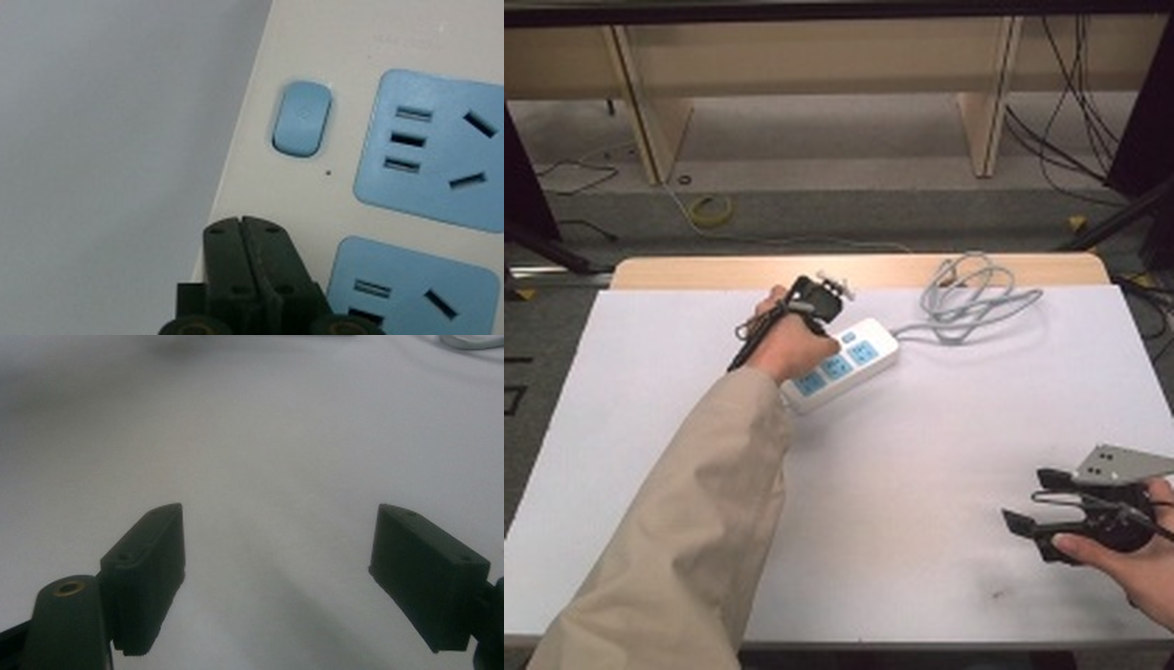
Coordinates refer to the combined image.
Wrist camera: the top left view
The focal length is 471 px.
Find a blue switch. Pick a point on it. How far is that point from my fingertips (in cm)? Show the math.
Where the fingertips would meet: pixel (243, 256), depth: about 11.4 cm
Blue switch: pixel (301, 117), depth: about 11.4 cm
Forward = object depth - fingertip depth = 11.4 - 11.4 = 0.0 cm
Right of the fingertips: about 1.4 cm
Down from the fingertips: about -3.4 cm
Distance = sqrt(forward^2 + right^2 + down^2) = sqrt(0.0^2 + 1.4^2 + (-3.4)^2) = 3.7 cm
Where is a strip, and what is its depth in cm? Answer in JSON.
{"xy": [395, 39], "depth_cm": 11.5}
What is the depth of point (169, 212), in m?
0.15
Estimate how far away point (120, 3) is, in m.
0.17
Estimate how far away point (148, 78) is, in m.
0.16
